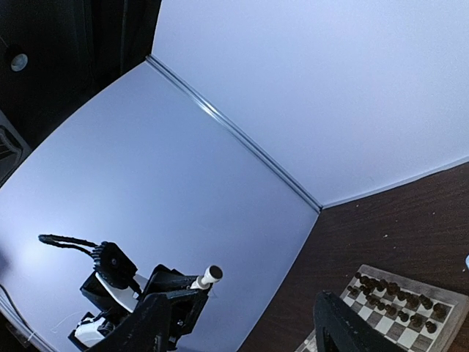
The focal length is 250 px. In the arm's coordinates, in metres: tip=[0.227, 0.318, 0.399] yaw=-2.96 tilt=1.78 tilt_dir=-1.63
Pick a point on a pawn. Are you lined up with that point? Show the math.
Pawn: pixel (404, 317)
Spot straight below the gripper: below the image
Error right in the image ~ 0.022 m
Error up in the image ~ 0.198 m
Image right, in the arm's axes = (cos(yaw), sin(yaw)) = (cos(-2.96), sin(-2.96)) = (-0.984, -0.181)
Image up, in the arm's axes = (-sin(yaw), cos(yaw)) = (0.181, -0.984)
Move = error right * image right + error up * image up = 0.022 * (-0.984, -0.181) + 0.198 * (0.181, -0.984) = (0.014, -0.199) m
New position = tip + move = (0.227, 0.318) + (0.014, -0.199) = (0.241, 0.119) m
Distance to move = sqrt(0.014**2 + (-0.199)**2) = 0.199 m
Lined up (within 0.02 m)? 0.199 >= 0.02, so no
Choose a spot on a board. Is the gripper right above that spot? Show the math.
Board: pixel (412, 339)
Spot straight below the gripper: below the image
Error right in the image ~ 0.007 m
Error up in the image ~ 0.158 m
Image right, in the arm's axes = (cos(yaw), sin(yaw)) = (cos(-2.96), sin(-2.96)) = (-0.984, -0.181)
Image up, in the arm's axes = (-sin(yaw), cos(yaw)) = (0.181, -0.984)
Move = error right * image right + error up * image up = 0.007 * (-0.984, -0.181) + 0.158 * (0.181, -0.984) = (0.022, -0.157) m
New position = tip + move = (0.227, 0.318) + (0.022, -0.157) = (0.249, 0.161) m
Distance to move = sqrt(0.022**2 + (-0.157)**2) = 0.159 m
Lined up (within 0.02 m)? 0.159 >= 0.02, so no
